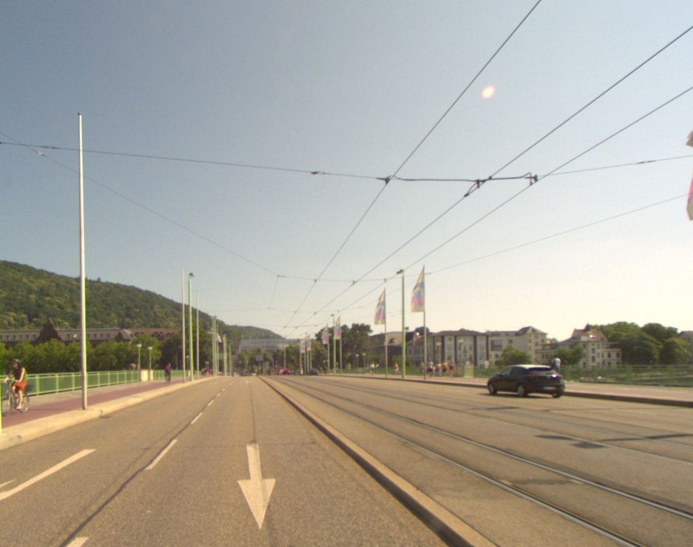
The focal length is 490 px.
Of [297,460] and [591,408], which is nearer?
[297,460]

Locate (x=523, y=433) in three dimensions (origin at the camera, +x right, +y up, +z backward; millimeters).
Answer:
(3541, -3341, -10726)

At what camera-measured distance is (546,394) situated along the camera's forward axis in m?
21.6

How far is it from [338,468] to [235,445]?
9.87 ft

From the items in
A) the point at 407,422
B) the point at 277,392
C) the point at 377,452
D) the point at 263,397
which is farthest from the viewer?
the point at 277,392

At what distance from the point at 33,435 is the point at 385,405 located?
11.3m

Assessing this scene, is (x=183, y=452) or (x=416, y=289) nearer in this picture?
(x=183, y=452)

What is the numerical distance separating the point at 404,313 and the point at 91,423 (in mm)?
40068

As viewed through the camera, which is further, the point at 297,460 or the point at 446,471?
the point at 297,460

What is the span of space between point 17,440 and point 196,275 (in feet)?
132

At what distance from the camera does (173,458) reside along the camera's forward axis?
801 centimetres

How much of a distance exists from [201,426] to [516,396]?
54.3ft

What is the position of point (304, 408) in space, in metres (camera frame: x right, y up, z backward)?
(-1.43, -4.43, -15.95)

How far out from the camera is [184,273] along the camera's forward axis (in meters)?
41.6

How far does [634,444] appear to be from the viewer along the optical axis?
960cm

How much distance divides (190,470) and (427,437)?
498 cm

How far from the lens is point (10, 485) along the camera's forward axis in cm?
593

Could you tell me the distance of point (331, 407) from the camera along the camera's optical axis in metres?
16.6

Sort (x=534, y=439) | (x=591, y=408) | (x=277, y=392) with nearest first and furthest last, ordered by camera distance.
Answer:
(x=534, y=439) < (x=591, y=408) < (x=277, y=392)

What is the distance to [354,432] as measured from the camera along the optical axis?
34.7 ft

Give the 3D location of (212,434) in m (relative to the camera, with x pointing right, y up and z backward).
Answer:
(-3.22, -3.80, -11.03)

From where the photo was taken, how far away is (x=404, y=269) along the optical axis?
2029 inches

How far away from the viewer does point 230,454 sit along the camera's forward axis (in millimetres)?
8412
